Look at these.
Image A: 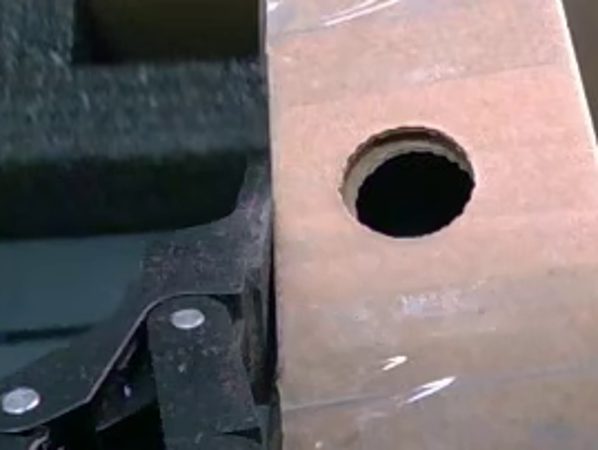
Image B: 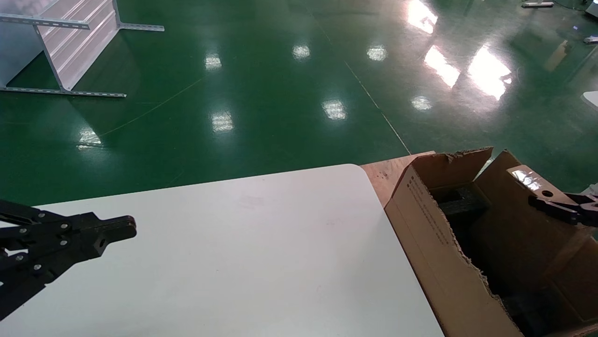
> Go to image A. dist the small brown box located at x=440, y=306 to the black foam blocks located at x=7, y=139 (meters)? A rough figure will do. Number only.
0.28
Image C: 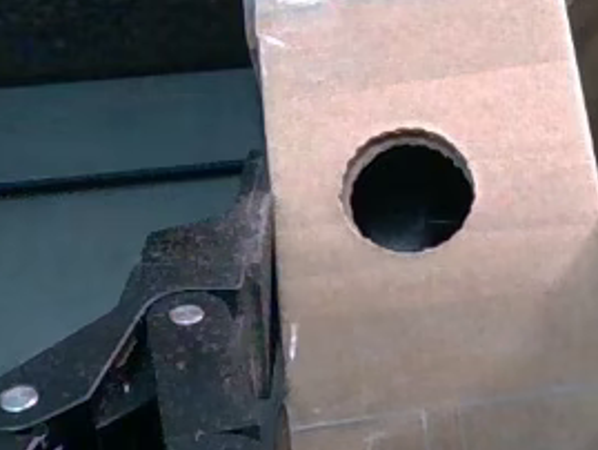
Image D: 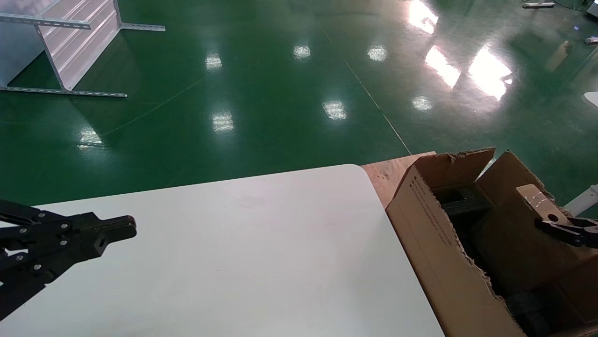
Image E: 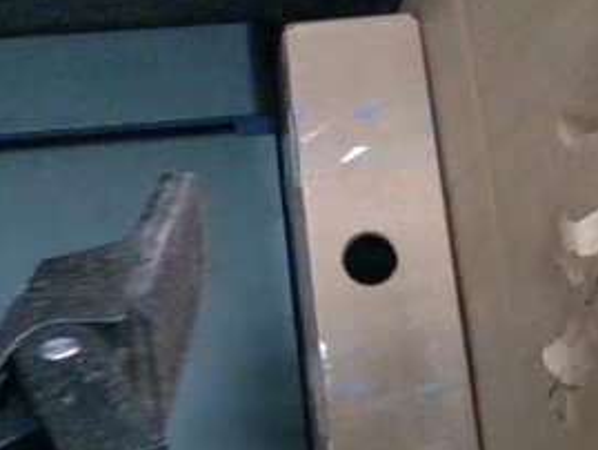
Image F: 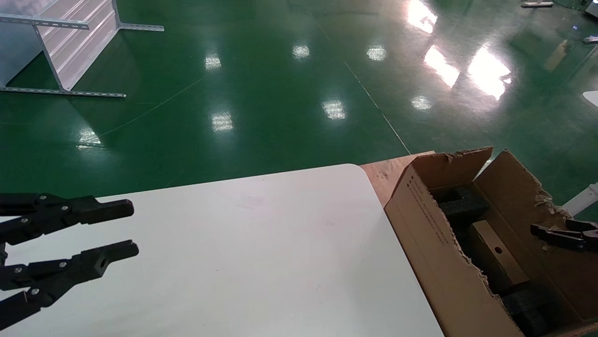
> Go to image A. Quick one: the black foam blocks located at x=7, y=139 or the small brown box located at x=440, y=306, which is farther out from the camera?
black foam blocks
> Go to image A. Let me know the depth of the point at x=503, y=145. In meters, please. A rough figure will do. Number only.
0.14
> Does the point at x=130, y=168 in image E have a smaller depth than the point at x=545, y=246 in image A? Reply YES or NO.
NO.
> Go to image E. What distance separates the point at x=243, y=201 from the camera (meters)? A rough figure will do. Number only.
0.41
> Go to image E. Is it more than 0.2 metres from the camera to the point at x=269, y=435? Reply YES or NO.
YES.
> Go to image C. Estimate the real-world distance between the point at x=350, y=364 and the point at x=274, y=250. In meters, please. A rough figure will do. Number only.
0.02
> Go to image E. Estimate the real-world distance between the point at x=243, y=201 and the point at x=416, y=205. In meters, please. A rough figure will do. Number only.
0.09
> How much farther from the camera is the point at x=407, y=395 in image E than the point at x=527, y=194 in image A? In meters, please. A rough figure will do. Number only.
0.20
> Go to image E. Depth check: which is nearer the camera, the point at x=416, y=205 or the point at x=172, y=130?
point at x=416, y=205
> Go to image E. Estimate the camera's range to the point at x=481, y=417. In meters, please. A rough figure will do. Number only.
0.34
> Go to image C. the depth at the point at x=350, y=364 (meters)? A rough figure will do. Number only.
0.14
